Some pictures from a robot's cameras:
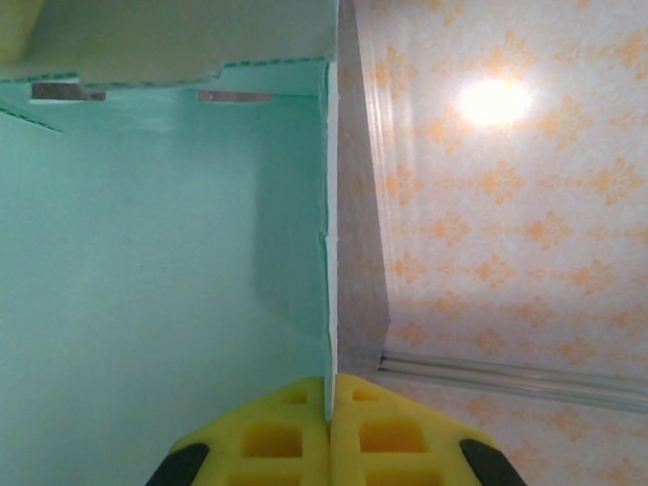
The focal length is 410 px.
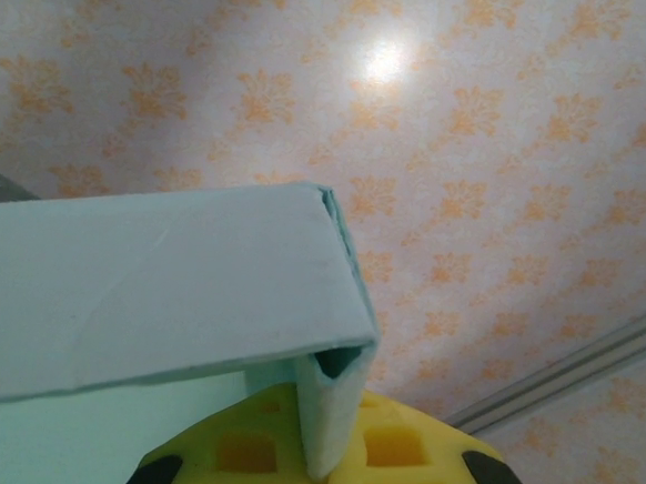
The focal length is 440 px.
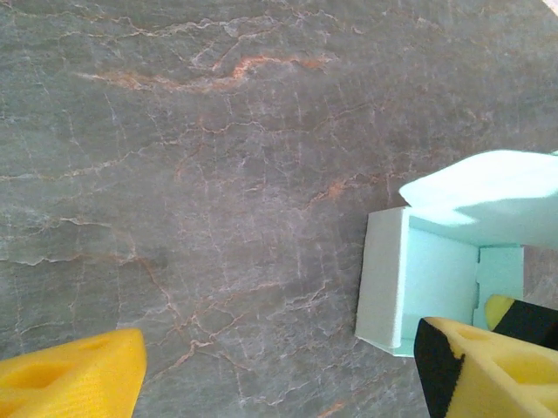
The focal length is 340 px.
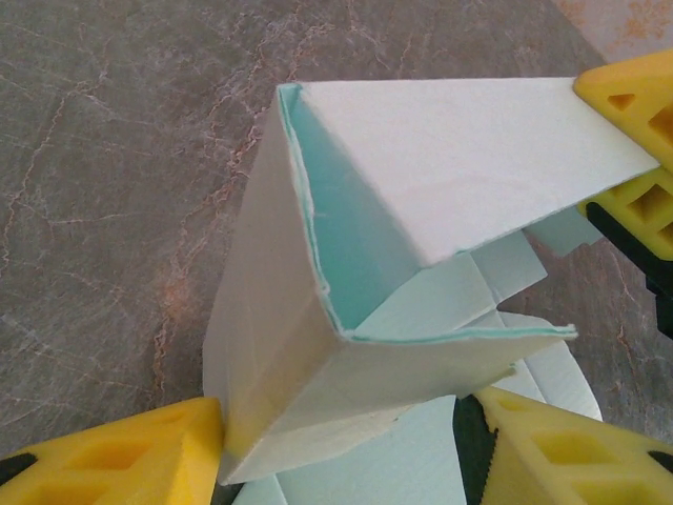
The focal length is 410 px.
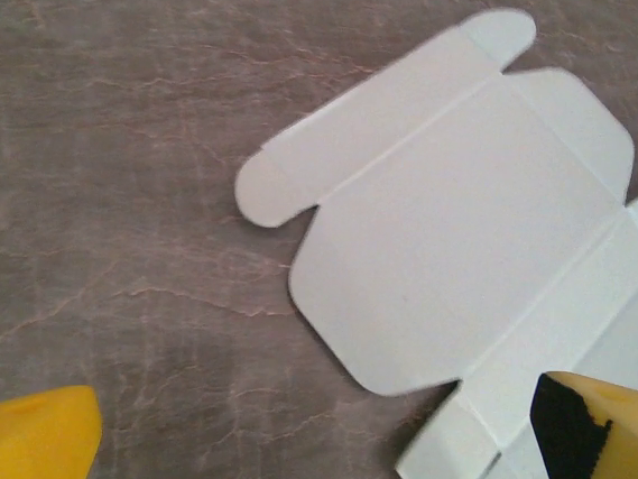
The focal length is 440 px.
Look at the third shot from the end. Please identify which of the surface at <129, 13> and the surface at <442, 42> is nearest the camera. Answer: surface at <129, 13>
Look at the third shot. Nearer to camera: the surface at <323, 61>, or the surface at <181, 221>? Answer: surface at <181, 221>
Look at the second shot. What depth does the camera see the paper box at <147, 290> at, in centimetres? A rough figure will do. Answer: 6
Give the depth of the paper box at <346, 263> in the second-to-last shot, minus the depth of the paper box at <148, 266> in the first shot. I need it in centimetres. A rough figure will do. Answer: -7
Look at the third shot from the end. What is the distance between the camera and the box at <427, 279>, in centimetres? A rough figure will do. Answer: 32
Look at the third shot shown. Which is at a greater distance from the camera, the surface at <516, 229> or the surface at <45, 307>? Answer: surface at <516, 229>
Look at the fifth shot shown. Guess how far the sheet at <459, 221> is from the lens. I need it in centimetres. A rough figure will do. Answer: 23
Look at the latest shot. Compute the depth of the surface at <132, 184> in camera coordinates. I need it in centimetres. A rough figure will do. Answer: 19
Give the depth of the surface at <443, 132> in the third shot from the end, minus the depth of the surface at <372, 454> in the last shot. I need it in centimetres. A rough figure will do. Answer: 16
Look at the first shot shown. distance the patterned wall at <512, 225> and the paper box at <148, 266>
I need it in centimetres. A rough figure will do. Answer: 50
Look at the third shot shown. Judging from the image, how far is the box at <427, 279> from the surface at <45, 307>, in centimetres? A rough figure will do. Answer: 29
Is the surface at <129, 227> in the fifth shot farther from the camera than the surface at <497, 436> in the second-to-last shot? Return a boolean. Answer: True
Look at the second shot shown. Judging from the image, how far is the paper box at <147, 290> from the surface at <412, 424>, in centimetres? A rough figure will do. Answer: 5
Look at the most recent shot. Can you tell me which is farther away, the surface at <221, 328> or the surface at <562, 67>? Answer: surface at <562, 67>
